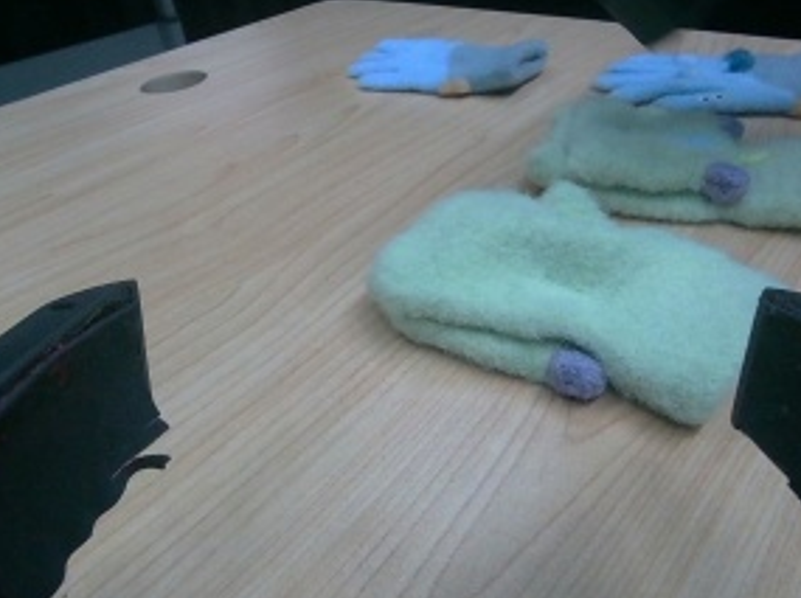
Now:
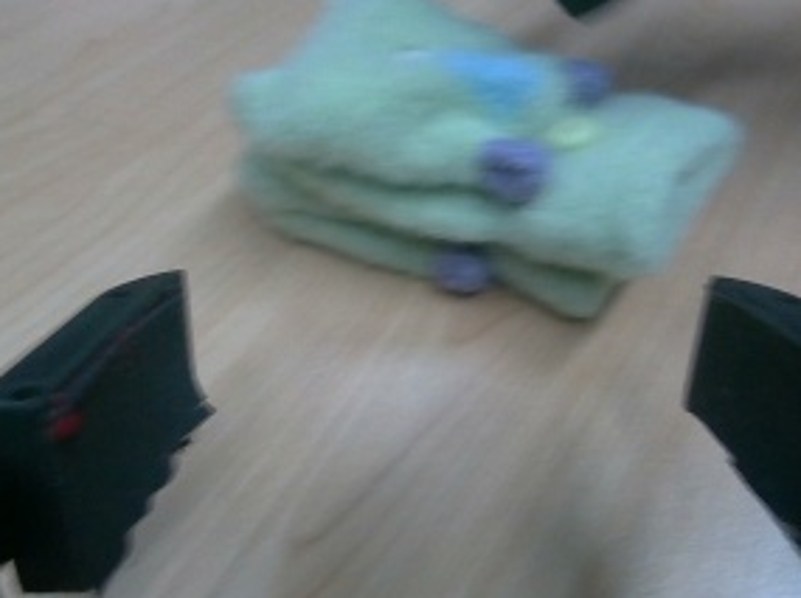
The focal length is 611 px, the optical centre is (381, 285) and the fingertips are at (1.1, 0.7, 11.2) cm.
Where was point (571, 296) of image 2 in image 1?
[687, 401]
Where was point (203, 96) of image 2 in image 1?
[330, 214]
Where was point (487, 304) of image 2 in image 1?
[603, 408]
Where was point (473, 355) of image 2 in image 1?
[591, 453]
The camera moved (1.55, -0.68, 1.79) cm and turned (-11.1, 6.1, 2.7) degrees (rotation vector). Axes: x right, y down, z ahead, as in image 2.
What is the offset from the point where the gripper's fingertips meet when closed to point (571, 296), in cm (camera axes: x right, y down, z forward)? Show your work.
Same point in image 1: (687, 401)
Lens distortion: small
Corrected for the turn = (687, 401) rotated by (11.1, -6.1, -2.7) degrees = (608, 267)
Shift in x = 608 - 571 = 37 px
Pixels from centre = 608 - 381 = 227 px
Depth = (focal length * move right - pixels from centre * move ahead) / shift = (611 * 1.55 - 227 * 1.79) / 37 = (947.05 - 406.33) / 37 = 540.72 / 37 = 14.6 cm
Right of the camera = (x - centre x) * depth / focal length = (571 - 381) * 14.6 / 611 = 4.5 cm
Down from the camera = (y - centre y) * depth / focal length = (296 - 285) * 14.6 / 611 = 0.3 cm
Offset = (right, down, depth) - fingertips = (4.5, 0.3, 14.6) - (1.1, 0.7, 11.2) = (3.4, -0.4, 3.4) cm
If I closed now, would that point be between the fingertips? no
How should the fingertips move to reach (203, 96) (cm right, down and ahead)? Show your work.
Same point in image 1: (330, 214)
Lens distortion: small
Corrected for the turn = (330, 214) rotated by (11.1, -6.1, -2.7) degrees = (253, 92)
Shift in x = 253 - 203 = 50 px
Pixels from centre = 253 - 381 = -128 px
Depth = (focal length * move right - pixels from centre * move ahead) / shift = (611 * 1.55 - (-128) * 1.79) / 50 = (947.05 - (-229.12)) / 50 = 1176.17 / 50 = 23.5 cm
Right of the camera = (x - centre x) * depth / focal length = (203 - 381) * 23.5 / 611 = -6.8 cm
Down from the camera = (y - centre y) * depth / focal length = (96 - 285) * 23.5 / 611 = -7.3 cm
Offset = (right, down, depth) - fingertips = (-6.8, -7.3, 23.5) - (1.1, 0.7, 11.2) = (-7.9, -8.0, 12.3) cm
If I closed now, would that point be between the fingertips? no
